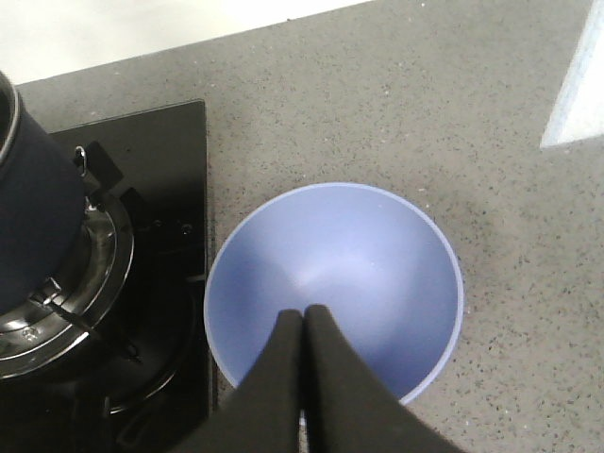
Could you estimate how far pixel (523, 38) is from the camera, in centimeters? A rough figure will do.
approximately 46 cm
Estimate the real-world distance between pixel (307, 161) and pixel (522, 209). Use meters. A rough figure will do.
approximately 0.18 m
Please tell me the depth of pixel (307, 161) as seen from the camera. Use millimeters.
approximately 421 mm
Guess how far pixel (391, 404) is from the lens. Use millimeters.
approximately 73 mm
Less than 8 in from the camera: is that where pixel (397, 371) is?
no
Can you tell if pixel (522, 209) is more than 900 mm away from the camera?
no
